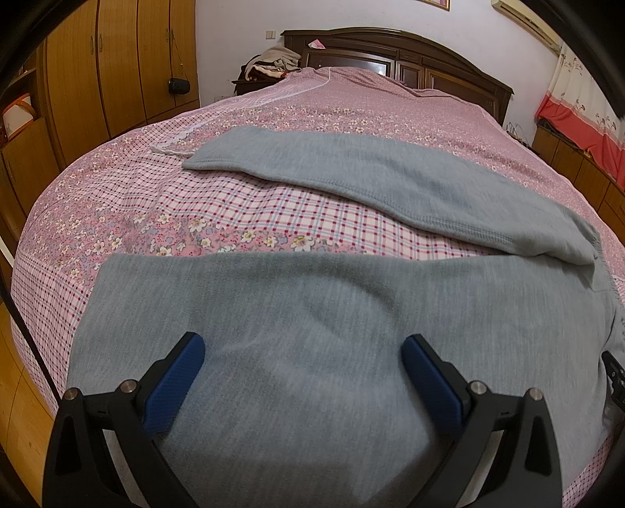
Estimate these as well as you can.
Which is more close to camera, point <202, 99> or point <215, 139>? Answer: point <215, 139>
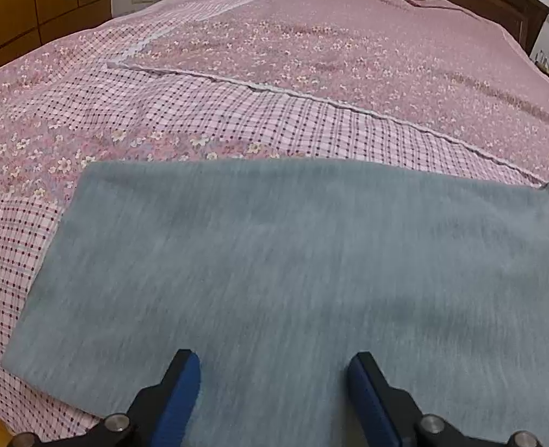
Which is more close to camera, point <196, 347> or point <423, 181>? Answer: point <196, 347>
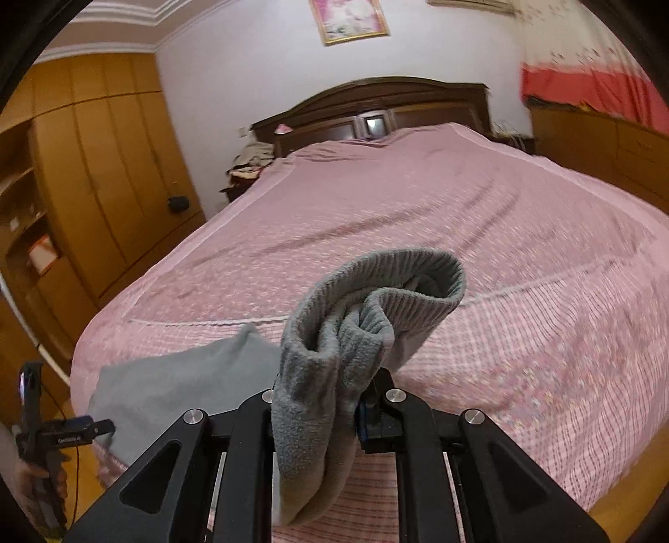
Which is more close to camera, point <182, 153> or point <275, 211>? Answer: point <275, 211>
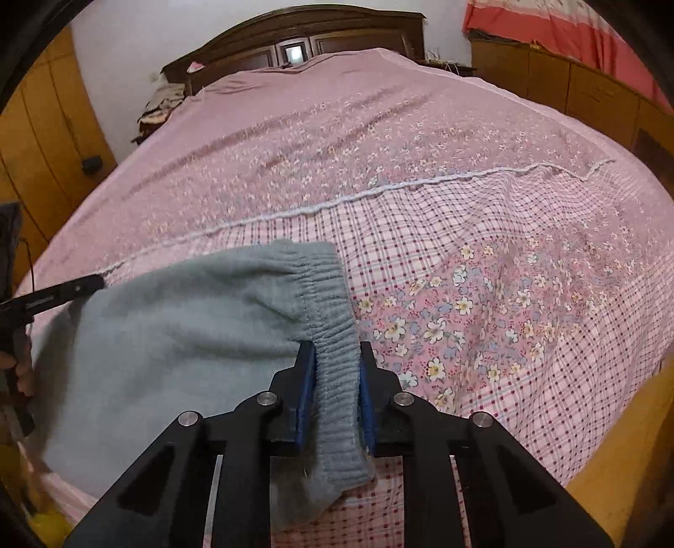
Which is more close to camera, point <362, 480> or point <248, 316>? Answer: point <362, 480>
